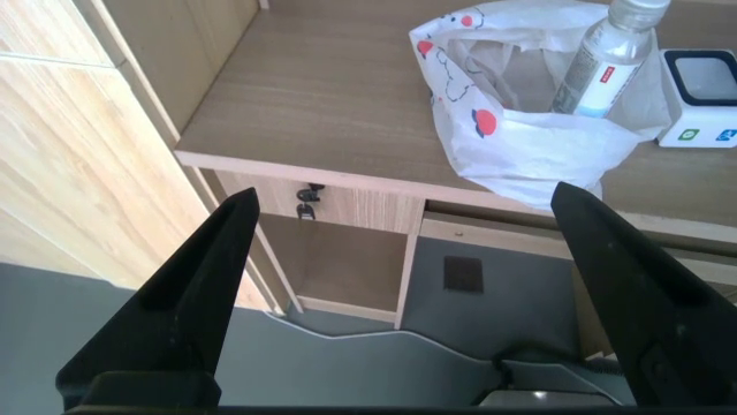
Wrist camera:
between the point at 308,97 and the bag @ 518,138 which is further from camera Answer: The point at 308,97 is deeper.
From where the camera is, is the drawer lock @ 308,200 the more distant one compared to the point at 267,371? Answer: No.
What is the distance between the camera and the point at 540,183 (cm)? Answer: Close to 39.3 centimetres.
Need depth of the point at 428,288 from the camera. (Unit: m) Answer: 1.145 metres, roughly.
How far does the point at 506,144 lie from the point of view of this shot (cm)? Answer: 37.4 centimetres, roughly.
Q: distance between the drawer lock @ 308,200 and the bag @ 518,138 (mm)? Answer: Just about 269 millimetres.
